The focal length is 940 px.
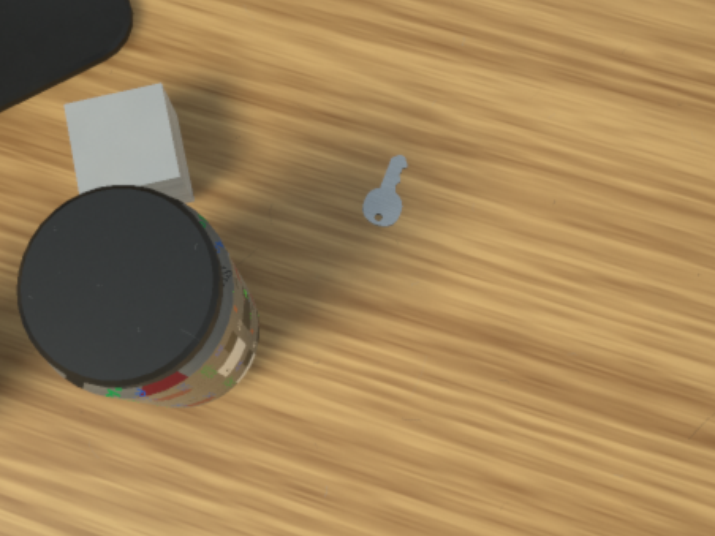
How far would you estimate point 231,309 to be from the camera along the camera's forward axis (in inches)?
12.79

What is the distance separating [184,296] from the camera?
0.30 meters

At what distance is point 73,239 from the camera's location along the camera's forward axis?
1.008 ft

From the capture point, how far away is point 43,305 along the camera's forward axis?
0.30 metres

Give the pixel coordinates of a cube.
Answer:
[128,143]

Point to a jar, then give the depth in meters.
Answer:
(136, 299), 0.304 meters

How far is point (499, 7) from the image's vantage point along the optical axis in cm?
48.6

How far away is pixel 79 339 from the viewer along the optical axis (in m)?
0.30

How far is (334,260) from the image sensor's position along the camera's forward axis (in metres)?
0.46

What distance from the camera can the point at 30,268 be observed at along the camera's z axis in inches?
12.01
